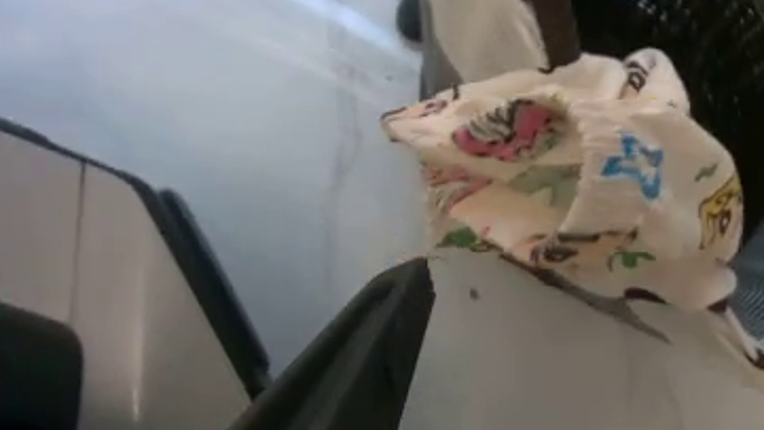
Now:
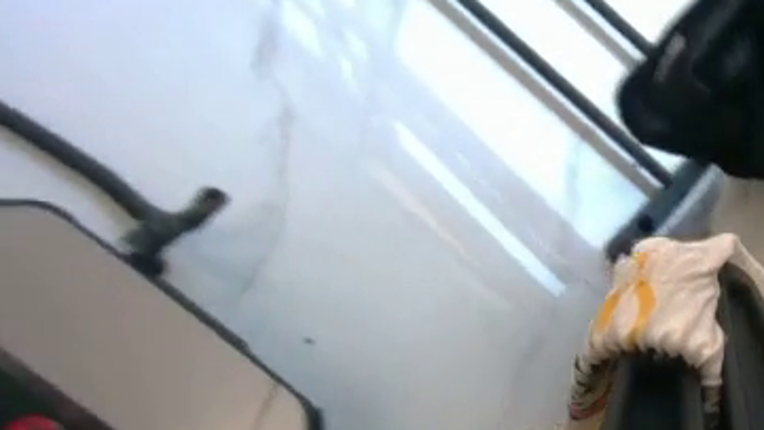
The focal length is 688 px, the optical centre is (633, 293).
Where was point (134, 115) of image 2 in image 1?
out of view
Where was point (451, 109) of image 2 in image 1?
out of view
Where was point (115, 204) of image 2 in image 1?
out of view
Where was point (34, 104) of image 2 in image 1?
out of view
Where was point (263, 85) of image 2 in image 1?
out of view
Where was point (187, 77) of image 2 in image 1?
out of view
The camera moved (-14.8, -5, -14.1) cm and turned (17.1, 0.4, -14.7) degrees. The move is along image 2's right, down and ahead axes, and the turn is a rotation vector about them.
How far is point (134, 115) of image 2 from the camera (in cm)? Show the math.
In image 1: out of view, so can't triangulate
Depth by eye: about 64.6 cm
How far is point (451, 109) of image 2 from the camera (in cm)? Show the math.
In image 1: out of view, so can't triangulate
Depth by eye: about 75.9 cm
